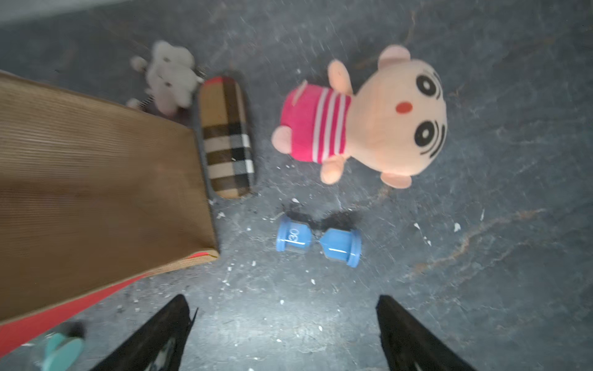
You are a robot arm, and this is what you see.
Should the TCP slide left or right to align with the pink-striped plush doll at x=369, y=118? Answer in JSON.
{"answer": "right"}
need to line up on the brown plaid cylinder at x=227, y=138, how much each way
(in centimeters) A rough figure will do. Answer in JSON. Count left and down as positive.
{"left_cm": 8, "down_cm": -2}
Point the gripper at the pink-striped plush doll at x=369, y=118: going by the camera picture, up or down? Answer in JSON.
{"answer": "up"}
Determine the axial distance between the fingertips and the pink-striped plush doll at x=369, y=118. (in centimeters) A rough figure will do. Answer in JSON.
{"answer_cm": 15}
